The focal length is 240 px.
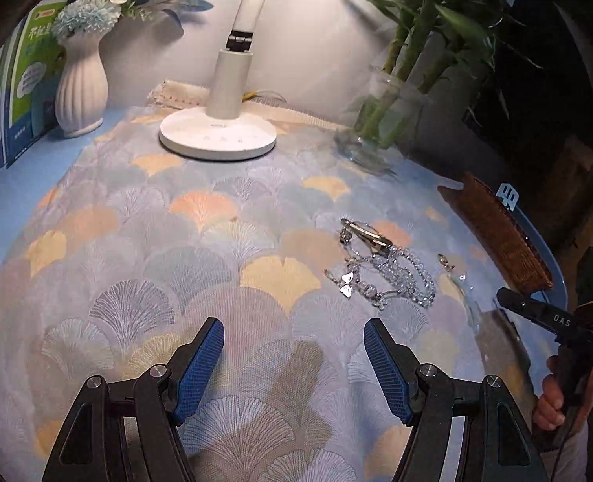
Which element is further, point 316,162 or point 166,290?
point 316,162

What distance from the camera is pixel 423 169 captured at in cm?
45.9

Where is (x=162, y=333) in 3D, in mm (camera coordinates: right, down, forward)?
(-77, 52, 116)

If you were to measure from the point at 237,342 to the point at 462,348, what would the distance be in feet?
0.66

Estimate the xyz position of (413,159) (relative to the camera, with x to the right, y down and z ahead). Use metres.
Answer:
(0.257, -0.184, 0.466)

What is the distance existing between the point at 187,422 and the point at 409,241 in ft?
0.88

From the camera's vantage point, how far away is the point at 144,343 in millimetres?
108

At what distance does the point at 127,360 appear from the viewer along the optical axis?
9.7 centimetres

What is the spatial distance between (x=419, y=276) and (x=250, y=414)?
201 mm

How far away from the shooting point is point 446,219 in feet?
1.14

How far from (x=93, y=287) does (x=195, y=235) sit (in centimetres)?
8.7

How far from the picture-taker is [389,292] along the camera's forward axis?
19.3 cm

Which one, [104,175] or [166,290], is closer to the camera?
[166,290]

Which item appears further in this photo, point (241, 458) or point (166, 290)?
point (166, 290)

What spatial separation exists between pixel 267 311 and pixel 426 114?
20.78 inches

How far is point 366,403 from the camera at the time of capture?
121mm

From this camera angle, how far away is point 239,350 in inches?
4.95

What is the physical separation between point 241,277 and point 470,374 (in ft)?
0.72

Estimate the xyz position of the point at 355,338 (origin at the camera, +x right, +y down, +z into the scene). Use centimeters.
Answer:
(4.1, 6.7, 15.3)

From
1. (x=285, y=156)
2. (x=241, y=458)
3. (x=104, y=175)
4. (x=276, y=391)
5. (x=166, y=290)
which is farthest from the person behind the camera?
(x=285, y=156)

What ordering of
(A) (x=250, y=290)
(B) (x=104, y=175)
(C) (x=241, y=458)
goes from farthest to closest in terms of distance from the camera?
(B) (x=104, y=175)
(A) (x=250, y=290)
(C) (x=241, y=458)

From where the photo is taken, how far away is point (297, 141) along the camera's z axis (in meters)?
0.35

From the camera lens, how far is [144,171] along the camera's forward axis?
0.20 metres
